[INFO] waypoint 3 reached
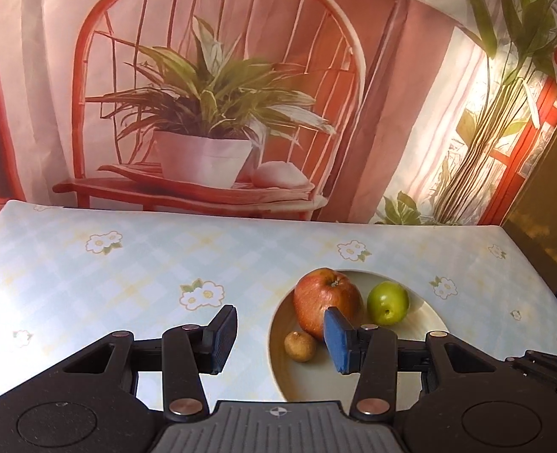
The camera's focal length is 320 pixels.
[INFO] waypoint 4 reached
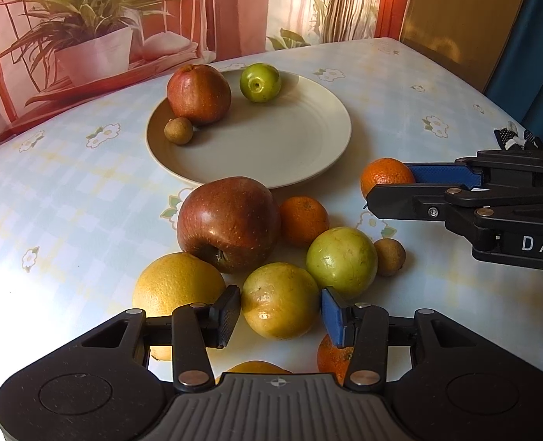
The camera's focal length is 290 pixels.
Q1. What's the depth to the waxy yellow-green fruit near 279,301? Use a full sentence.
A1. From the viewpoint of this photo, the waxy yellow-green fruit near 279,301 is 128 millimetres away.

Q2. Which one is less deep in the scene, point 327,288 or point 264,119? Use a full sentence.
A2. For point 327,288 versus point 264,119, closer to the camera is point 327,288.

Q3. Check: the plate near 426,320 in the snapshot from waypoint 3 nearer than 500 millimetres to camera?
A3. Yes.

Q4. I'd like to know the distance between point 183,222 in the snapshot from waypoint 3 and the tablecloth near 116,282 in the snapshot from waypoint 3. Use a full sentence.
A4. In the real scene, point 183,222 in the snapshot from waypoint 3 and the tablecloth near 116,282 in the snapshot from waypoint 3 are separated by 113 millimetres, point to point.

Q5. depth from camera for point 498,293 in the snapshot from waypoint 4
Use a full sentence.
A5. The distance between the lens and point 498,293 in the snapshot from waypoint 4 is 175 millimetres.

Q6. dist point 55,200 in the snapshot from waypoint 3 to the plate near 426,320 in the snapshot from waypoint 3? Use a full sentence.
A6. The 3D distance between point 55,200 in the snapshot from waypoint 3 and the plate near 426,320 in the snapshot from waypoint 3 comes to 532 millimetres.

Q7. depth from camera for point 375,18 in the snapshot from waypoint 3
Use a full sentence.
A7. Relative to the camera, point 375,18 in the snapshot from waypoint 3 sits at a depth of 314 millimetres.

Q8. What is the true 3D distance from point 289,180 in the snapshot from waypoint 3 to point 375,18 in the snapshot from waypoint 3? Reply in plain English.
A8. Straight-line distance, point 289,180 in the snapshot from waypoint 3 to point 375,18 in the snapshot from waypoint 3: 260 millimetres.

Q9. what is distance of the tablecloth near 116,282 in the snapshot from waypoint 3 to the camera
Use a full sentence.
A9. The tablecloth near 116,282 in the snapshot from waypoint 3 has a depth from the camera of 272 millimetres.

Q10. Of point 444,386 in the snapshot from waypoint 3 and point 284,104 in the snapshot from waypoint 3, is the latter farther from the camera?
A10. Yes.

